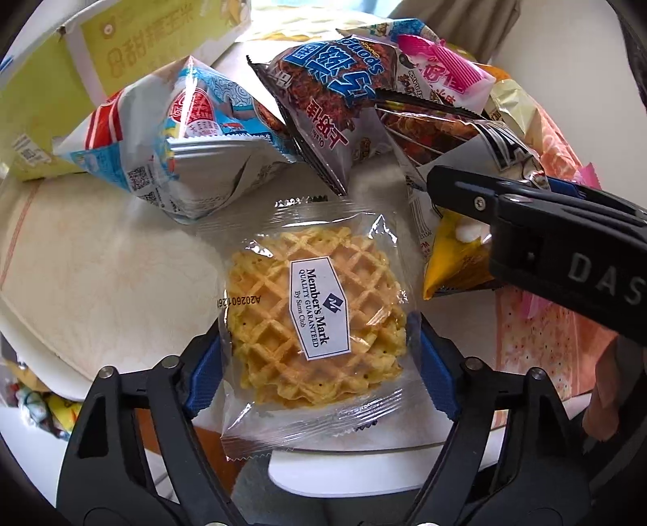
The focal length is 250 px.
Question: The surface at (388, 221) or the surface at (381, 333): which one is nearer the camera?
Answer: The surface at (381, 333).

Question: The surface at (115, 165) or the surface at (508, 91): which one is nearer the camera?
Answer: The surface at (115, 165).

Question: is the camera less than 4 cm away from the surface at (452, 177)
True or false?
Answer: False.

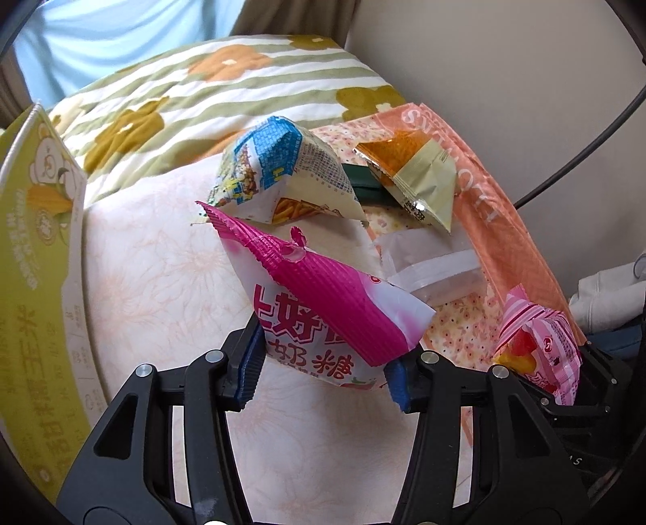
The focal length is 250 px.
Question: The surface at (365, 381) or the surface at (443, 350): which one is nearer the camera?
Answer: The surface at (365, 381).

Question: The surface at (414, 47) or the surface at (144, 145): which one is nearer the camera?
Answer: The surface at (144, 145).

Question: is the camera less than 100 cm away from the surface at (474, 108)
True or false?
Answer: True.

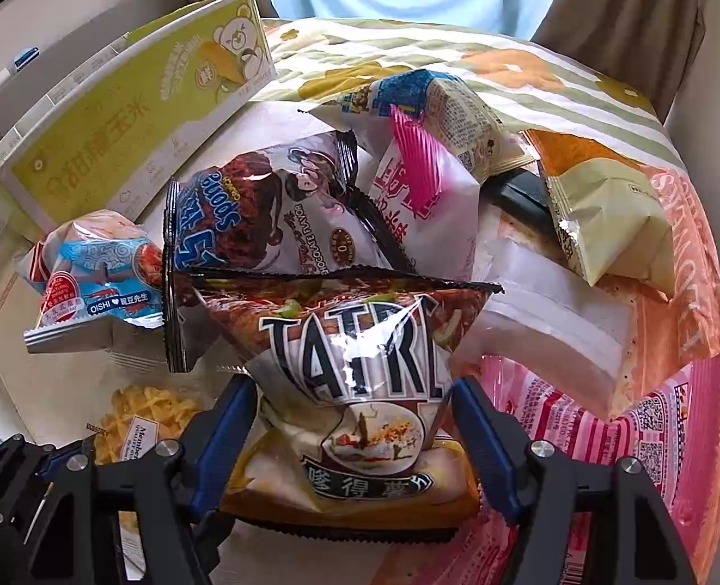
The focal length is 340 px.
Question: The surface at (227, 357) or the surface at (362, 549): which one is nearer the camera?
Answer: The surface at (362, 549).

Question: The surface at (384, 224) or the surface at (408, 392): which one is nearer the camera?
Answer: The surface at (408, 392).

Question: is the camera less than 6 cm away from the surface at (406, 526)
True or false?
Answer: False.

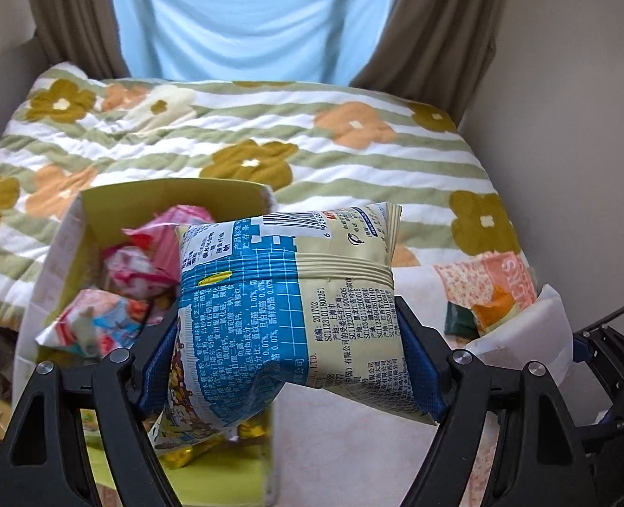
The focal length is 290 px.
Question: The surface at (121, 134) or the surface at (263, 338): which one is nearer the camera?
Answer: The surface at (263, 338).

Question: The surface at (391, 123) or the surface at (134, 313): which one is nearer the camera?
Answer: The surface at (134, 313).

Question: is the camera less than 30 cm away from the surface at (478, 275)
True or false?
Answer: False.

